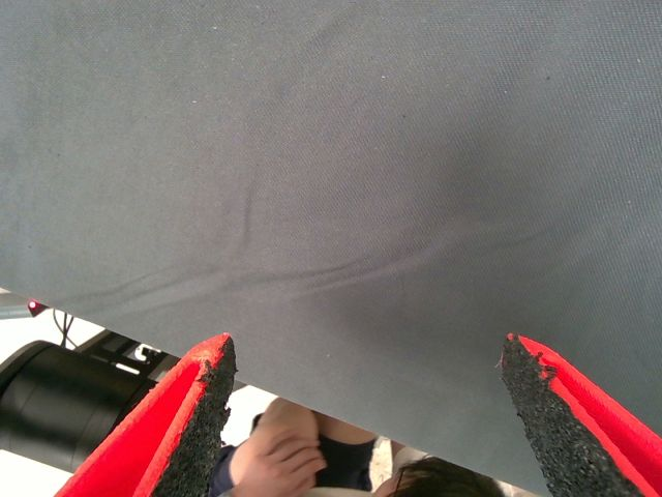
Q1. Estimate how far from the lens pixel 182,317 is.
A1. about 8.0in

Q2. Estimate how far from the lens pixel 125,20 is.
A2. about 5.9in

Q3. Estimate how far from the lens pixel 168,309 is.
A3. about 8.0in

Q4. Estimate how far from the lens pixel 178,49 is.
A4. about 6.0in

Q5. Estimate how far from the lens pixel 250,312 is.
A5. about 7.8in

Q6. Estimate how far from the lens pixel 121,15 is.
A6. about 5.9in

